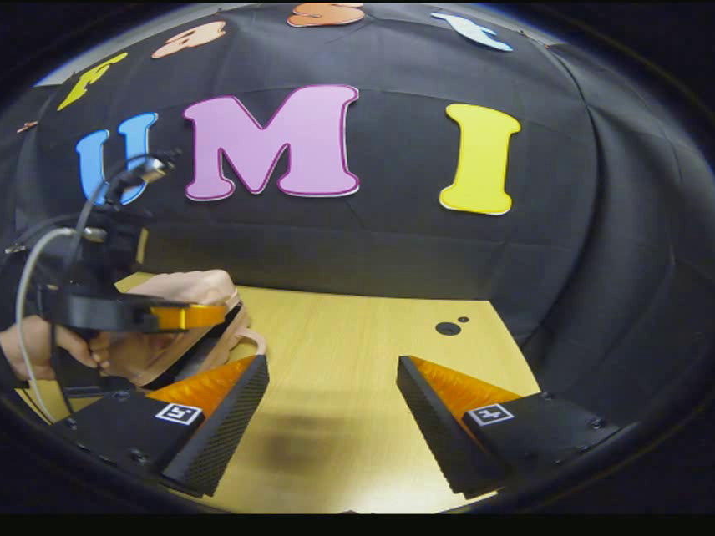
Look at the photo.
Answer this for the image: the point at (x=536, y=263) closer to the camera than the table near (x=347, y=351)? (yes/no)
no
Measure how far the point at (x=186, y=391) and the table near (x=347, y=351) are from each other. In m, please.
About 0.411 m, straight-line.
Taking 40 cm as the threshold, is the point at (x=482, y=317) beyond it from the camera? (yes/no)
yes
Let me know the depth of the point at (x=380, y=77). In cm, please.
The point at (x=380, y=77) sits about 39.4 cm away.
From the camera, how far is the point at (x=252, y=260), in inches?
The camera is 23.4 in from the point at (x=252, y=260).
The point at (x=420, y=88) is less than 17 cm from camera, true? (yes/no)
no
